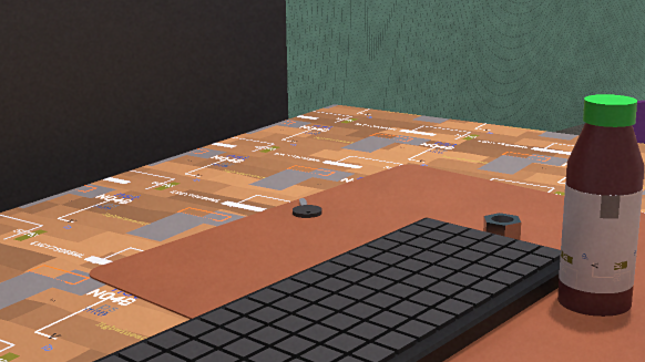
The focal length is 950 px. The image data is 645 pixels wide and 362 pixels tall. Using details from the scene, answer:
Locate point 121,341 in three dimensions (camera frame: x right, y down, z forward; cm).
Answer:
(-11.6, 9.3, 55.3)

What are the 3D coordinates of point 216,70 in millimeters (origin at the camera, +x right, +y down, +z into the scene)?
(-122, -128, 1109)

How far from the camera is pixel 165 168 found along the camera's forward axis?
908mm

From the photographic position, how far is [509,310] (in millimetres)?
564

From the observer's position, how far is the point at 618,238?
22.01 inches

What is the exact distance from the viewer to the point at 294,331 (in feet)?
1.706

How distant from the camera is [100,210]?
2.583ft

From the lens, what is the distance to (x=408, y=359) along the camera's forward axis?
49.3 centimetres

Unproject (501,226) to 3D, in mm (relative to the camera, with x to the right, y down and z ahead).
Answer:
(131, 33, 696)

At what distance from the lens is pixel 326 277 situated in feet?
1.952

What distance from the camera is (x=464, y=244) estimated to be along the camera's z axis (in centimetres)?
64.8

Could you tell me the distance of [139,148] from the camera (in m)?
1.022
